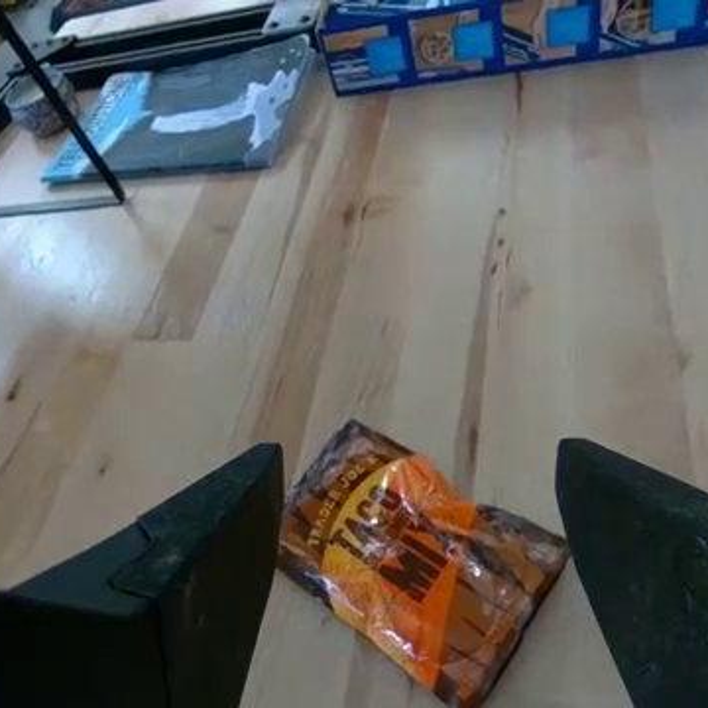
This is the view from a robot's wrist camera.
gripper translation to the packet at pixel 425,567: Right: 1 in, down: 4 in, forward: 4 in
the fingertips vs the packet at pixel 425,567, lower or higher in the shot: Higher
